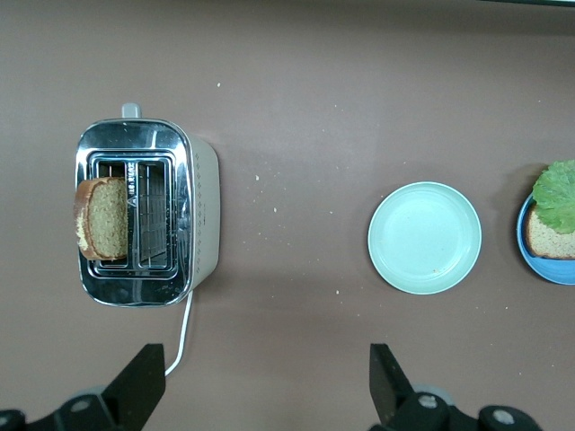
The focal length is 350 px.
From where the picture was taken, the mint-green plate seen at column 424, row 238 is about 0.62 m away.
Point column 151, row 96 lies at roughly 0.62 m from the camera.
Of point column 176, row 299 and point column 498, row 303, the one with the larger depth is point column 498, row 303.
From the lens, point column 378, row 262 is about 0.62 m away.
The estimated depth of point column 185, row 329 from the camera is 0.64 m.
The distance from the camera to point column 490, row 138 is 0.61 m.
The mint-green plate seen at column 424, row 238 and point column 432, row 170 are 0.12 m apart.
